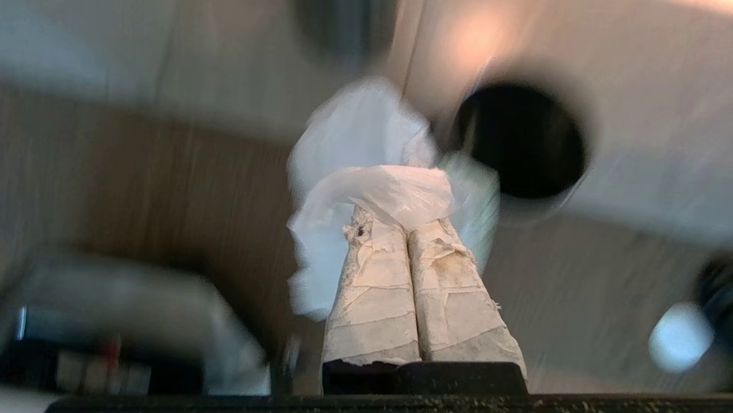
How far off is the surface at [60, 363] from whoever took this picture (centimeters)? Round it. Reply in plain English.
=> Seen from the camera, the surface at [60, 363] lies at a depth of 54 centimeters.
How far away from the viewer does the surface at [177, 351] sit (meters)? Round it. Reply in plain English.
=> The camera sees the surface at [177, 351] at a depth of 0.54 meters.
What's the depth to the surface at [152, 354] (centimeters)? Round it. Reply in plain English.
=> The range from the camera to the surface at [152, 354] is 54 centimeters.
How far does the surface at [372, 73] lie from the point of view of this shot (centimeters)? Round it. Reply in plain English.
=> In this image, the depth of the surface at [372, 73] is roughly 83 centimeters.
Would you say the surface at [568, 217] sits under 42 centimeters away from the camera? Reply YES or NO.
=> NO.
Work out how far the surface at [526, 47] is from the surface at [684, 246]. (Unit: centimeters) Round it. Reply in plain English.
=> The 3D distance between the surface at [526, 47] and the surface at [684, 246] comes to 59 centimeters.
